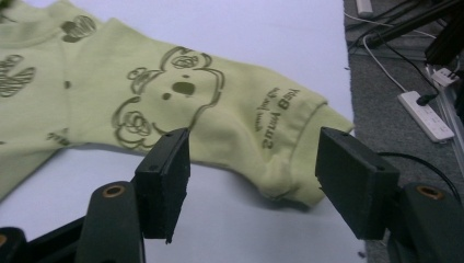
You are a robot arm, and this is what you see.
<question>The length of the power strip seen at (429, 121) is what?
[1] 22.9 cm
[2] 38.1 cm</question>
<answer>[1] 22.9 cm</answer>
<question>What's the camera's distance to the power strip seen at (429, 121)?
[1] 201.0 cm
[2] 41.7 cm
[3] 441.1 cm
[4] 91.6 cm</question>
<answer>[4] 91.6 cm</answer>
